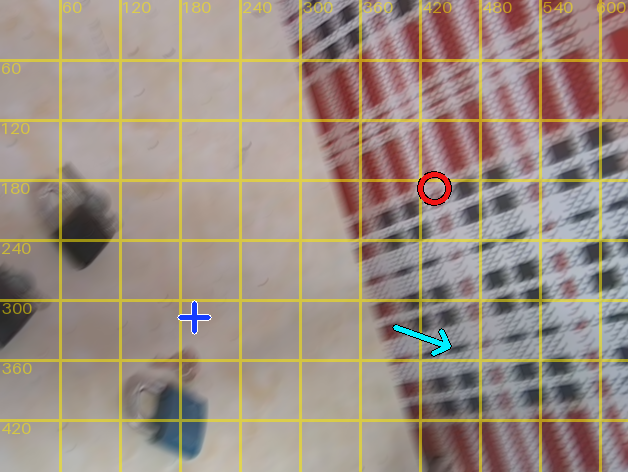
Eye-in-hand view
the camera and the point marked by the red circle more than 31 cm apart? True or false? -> true
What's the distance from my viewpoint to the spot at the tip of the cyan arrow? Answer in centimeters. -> 71.6 cm
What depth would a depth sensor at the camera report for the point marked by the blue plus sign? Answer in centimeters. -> 38.7 cm
